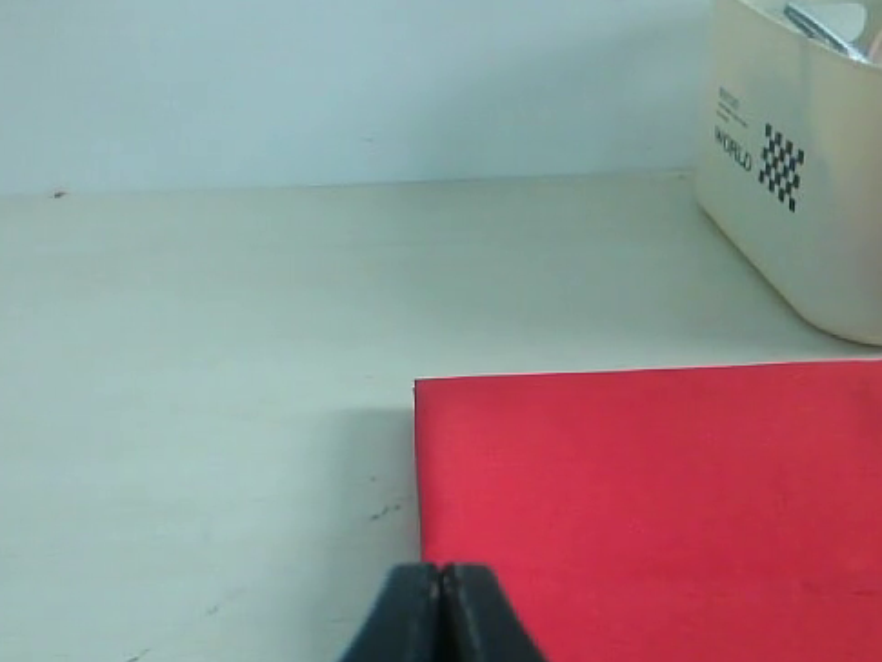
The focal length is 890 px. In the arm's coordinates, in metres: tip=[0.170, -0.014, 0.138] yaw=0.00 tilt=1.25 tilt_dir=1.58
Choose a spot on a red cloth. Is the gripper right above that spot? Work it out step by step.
Red cloth: pixel (761, 562)
Where the gripper would land: below the image
Gap right in the image ~ 0.117 m
Gap up in the image ~ 0.151 m
Image right, in the arm's axes = (cos(yaw), sin(yaw)) = (cos(0.00), sin(0.00)) = (1.000, 0.000)
Image up, in the arm's axes = (-sin(yaw), cos(yaw)) = (0.000, 1.000)
Move = gap right * image right + gap up * image up = 0.117 * (1.000, 0.000) + 0.151 * (0.000, 1.000) = (0.117, 0.151) m
New position = tip + move = (0.170, -0.014) + (0.117, 0.151) = (0.287, 0.137) m
Distance to move = sqrt(0.117**2 + 0.151**2) = 0.191 m
Lined up (within 0.02 m)? 0.191 >= 0.02, so no
